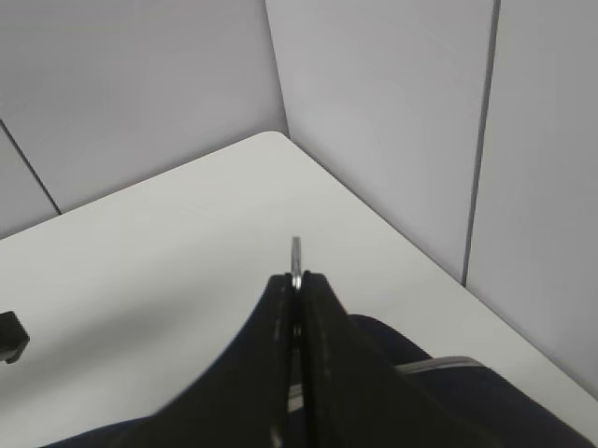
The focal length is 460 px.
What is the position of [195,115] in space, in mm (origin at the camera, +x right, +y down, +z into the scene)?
(-156, -135, 678)

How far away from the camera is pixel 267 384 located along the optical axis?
71 mm

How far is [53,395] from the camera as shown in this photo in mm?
418

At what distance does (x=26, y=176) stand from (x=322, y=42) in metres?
0.419

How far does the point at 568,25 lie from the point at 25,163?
2.002 feet

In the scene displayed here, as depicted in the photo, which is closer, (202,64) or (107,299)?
(107,299)

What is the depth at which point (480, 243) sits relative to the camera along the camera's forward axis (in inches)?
15.24

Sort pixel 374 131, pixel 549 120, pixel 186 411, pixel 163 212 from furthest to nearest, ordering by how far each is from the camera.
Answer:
pixel 163 212 > pixel 374 131 > pixel 549 120 > pixel 186 411

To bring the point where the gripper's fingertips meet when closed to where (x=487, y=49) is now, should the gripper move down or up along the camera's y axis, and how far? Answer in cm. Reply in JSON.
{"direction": "up", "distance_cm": 12.8}

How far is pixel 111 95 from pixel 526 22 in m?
0.509

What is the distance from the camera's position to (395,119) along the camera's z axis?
435 millimetres

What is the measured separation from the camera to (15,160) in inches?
23.09

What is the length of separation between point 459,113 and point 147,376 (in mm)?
348

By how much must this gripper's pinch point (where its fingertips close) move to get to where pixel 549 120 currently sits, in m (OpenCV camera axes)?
(0.150, -0.077, 0.156)

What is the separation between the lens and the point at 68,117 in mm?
592

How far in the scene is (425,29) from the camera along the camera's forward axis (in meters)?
0.348

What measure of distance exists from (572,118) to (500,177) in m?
0.079

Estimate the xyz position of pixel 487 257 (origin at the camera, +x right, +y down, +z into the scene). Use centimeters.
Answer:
(15.6, 4.2, 38.7)

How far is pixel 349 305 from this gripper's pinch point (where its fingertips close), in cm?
32.9

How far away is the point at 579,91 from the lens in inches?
9.93

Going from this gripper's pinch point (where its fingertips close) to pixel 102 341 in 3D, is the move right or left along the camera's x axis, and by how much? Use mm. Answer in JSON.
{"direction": "left", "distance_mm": 196}

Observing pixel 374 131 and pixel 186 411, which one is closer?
pixel 186 411

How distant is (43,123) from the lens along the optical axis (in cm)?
58.1

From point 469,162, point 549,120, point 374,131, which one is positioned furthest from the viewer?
point 374,131

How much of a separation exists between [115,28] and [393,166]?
379mm

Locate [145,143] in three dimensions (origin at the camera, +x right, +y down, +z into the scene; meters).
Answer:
(-0.224, -0.092, 0.662)

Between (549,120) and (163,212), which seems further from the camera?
(163,212)
